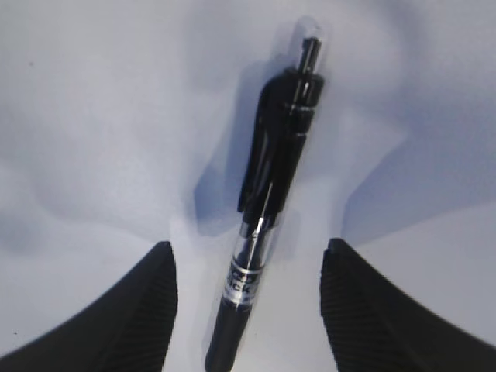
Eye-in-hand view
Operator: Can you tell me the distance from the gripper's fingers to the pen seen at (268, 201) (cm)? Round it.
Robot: 2 cm
